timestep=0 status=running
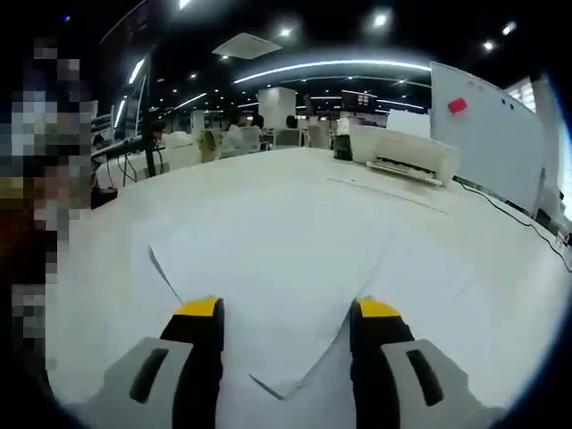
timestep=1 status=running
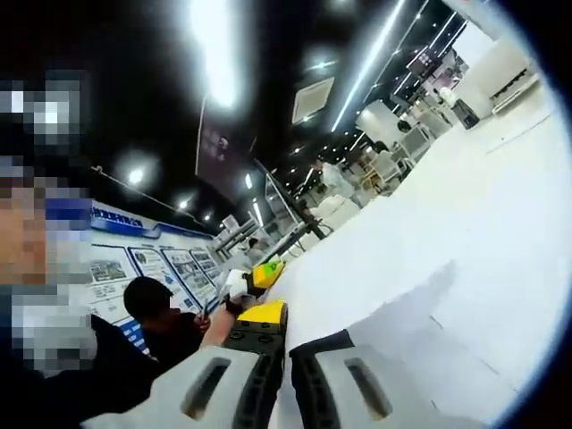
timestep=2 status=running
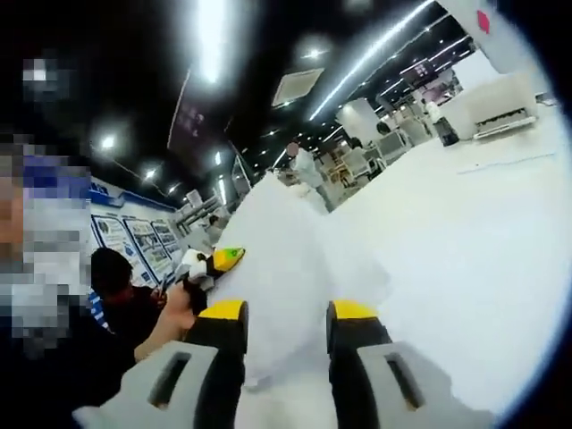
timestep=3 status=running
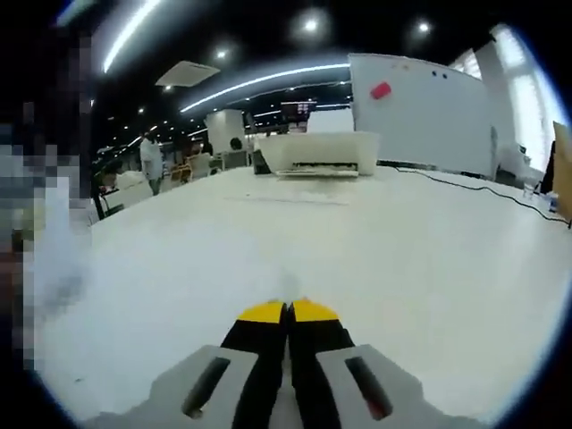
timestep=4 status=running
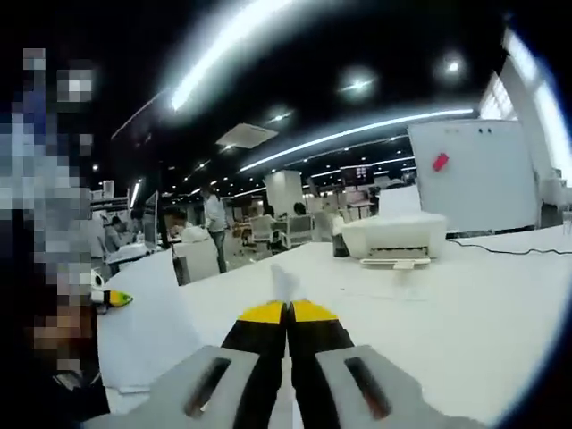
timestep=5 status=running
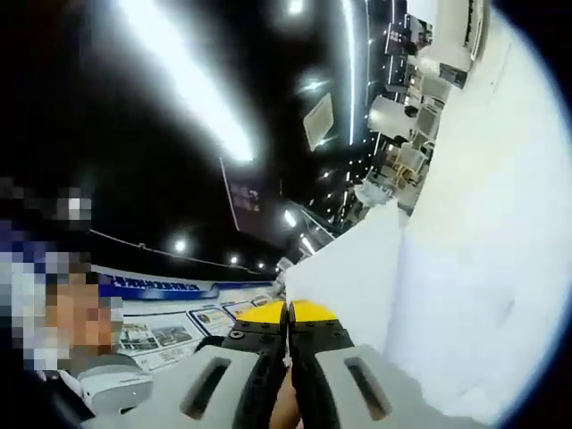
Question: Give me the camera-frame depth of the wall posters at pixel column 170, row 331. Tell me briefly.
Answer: Somewhere near 128.9 centimeters.

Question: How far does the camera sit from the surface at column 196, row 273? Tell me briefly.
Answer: The depth is 290.2 centimeters.

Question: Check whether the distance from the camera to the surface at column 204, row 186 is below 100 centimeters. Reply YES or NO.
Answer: NO

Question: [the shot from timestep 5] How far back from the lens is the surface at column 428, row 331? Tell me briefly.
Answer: 13.2 centimeters.

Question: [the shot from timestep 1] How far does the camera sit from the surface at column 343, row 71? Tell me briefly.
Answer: That's 273.1 centimeters.

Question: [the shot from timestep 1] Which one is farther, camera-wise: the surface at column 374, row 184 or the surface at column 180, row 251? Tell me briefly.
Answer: The more distant is the surface at column 374, row 184.

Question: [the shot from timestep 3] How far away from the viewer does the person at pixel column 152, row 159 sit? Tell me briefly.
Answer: I'd estimate 185.7 centimeters.

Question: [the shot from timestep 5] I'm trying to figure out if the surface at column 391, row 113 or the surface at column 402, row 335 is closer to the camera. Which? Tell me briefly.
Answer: The surface at column 402, row 335 sits closer.

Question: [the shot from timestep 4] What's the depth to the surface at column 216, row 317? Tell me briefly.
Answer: Close to 38.7 centimeters.

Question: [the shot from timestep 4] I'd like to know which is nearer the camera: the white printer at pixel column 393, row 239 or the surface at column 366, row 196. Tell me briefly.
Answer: The white printer at pixel column 393, row 239, I think.

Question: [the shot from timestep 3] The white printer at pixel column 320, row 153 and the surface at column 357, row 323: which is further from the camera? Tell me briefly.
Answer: The white printer at pixel column 320, row 153, I'd say.

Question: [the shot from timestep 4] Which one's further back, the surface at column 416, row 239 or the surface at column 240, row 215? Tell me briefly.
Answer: The more distant is the surface at column 240, row 215.

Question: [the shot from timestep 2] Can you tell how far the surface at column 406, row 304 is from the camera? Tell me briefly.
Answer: 14.5 centimeters or so.

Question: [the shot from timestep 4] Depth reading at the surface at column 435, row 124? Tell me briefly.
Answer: The surface at column 435, row 124 sits about 66.4 centimeters away.

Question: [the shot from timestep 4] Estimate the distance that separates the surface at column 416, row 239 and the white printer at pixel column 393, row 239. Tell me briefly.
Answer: roughly 9.3 centimeters

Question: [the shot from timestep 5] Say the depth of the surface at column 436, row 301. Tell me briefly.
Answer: The depth is 15.5 centimeters.

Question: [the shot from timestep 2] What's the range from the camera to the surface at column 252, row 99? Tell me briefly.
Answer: Looks like 276.8 centimeters.

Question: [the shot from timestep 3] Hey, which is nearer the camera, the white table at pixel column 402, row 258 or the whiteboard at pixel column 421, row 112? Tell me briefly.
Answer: The white table is closest.

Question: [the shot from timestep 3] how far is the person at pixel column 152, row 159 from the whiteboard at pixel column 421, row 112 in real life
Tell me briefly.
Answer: My estimate is 265.6 centimeters.

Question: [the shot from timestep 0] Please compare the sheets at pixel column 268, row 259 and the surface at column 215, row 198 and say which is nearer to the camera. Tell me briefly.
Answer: The sheets at pixel column 268, row 259 sit closer.

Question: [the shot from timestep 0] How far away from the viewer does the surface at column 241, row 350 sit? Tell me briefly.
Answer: 8.7 centimeters from the camera.

